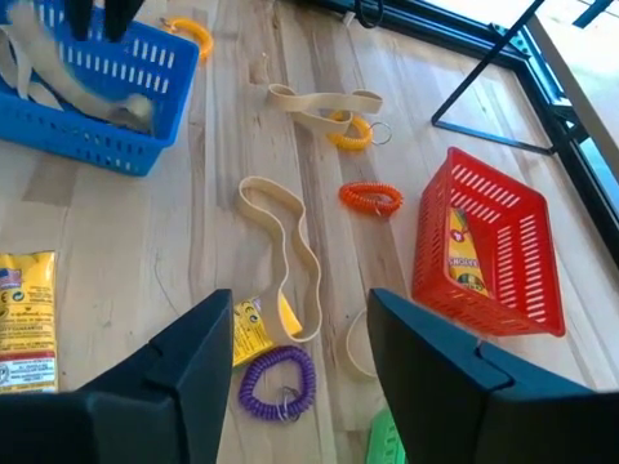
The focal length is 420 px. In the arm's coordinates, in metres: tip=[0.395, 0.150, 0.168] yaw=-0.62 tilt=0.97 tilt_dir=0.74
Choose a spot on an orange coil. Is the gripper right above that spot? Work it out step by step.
Orange coil: at (365, 195)
Spot straight below the gripper: (202, 415)
Offset right in the picture ≈ 0.138 m
Offset up in the picture ≈ 0.201 m
Picture right, in the arm's axes = (cos(yaw), sin(yaw)) = (cos(-0.62), sin(-0.62)) = (0.814, -0.581)
Picture up, in the arm's axes = (-sin(yaw), cos(yaw)) = (0.581, 0.814)
Move = offset right · picture right + offset up · picture up = 0.138 · (0.814, -0.581) + 0.201 · (0.581, 0.814) = (0.229, 0.083) m
Target = tip + move = (0.395, 0.150) + (0.229, 0.083) = (0.624, 0.233) m
Distance to move = √(0.229² + 0.083²) = 0.244 m
Lined up (within 0.02 m)? 0.244 ≥ 0.02, so no
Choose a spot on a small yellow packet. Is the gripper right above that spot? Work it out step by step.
Small yellow packet: at (253, 343)
Spot straight below the gripper: (202, 415)
Offset right in the picture ≈ 0.028 m
Offset up in the picture ≈ 0.043 m
Picture right, in the arm's axes = (cos(yaw), sin(yaw)) = (cos(-0.62), sin(-0.62)) = (0.814, -0.581)
Picture up, in the arm's axes = (-sin(yaw), cos(yaw)) = (0.581, 0.814)
Move = offset right · picture right + offset up · picture up = 0.028 · (0.814, -0.581) + 0.043 · (0.581, 0.814) = (0.048, 0.019) m
Target = tip + move = (0.395, 0.150) + (0.048, 0.019) = (0.443, 0.169) m
Distance to move = √(0.048² + 0.019²) = 0.052 m
Lined up (within 0.02 m)? 0.052 ≥ 0.02, so no
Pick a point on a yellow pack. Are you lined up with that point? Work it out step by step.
Yellow pack: at (23, 328)
Spot straight below the gripper: (202, 415)
Offset right in the picture ≈ -0.104 m
Offset up in the picture ≈ 0.034 m
Picture right, in the arm's axes = (cos(yaw), sin(yaw)) = (cos(-0.62), sin(-0.62)) = (0.814, -0.581)
Picture up, in the arm's axes = (-sin(yaw), cos(yaw)) = (0.581, 0.814)
Move = offset right · picture right + offset up · picture up = -0.104 · (0.814, -0.581) + 0.034 · (0.581, 0.814) = (-0.065, 0.088) m
Target = tip + move = (0.395, 0.150) + (-0.065, 0.088) = (0.330, 0.238) m
Distance to move = √((-0.065)² + 0.088²) = 0.109 m
Lined up (within 0.02 m)? 0.109 ≥ 0.02, so no
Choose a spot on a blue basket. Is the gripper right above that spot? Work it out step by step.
Blue basket: at (145, 65)
Spot straight below the gripper: (202, 415)
Offset right in the picture ≈ -0.077 m
Offset up in the picture ≈ 0.259 m
Picture right, in the arm's axes = (cos(yaw), sin(yaw)) = (cos(-0.62), sin(-0.62)) = (0.814, -0.581)
Picture up, in the arm's axes = (-sin(yaw), cos(yaw)) = (0.581, 0.814)
Move = offset right · picture right + offset up · picture up = -0.077 · (0.814, -0.581) + 0.259 · (0.581, 0.814) = (0.088, 0.256) m
Target = tip + move = (0.395, 0.150) + (0.088, 0.256) = (0.483, 0.406) m
Distance to move = √(0.088² + 0.256²) = 0.271 m
Lined up (within 0.02 m)? 0.271 ≥ 0.02, so no
